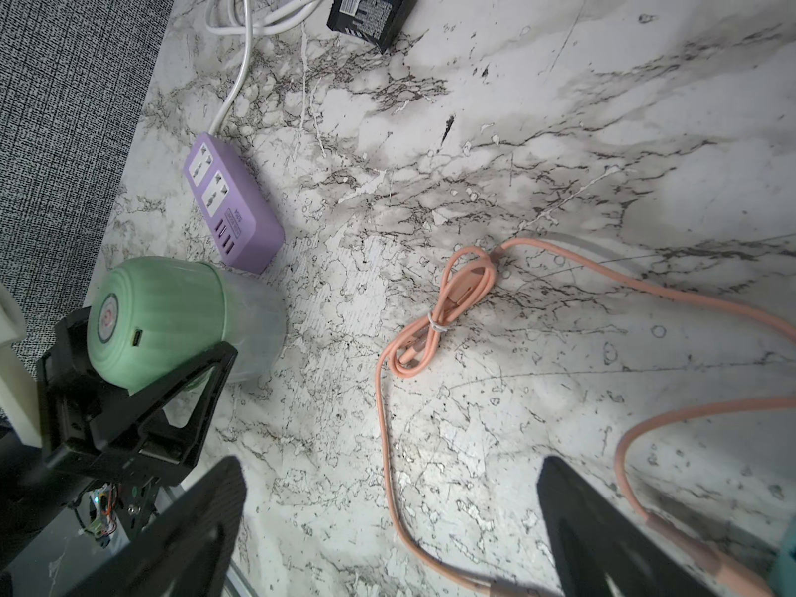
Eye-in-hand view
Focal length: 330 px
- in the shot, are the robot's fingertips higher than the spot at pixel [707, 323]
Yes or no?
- No
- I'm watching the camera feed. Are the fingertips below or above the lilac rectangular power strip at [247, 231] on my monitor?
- Below
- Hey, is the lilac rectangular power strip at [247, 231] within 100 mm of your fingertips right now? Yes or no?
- No
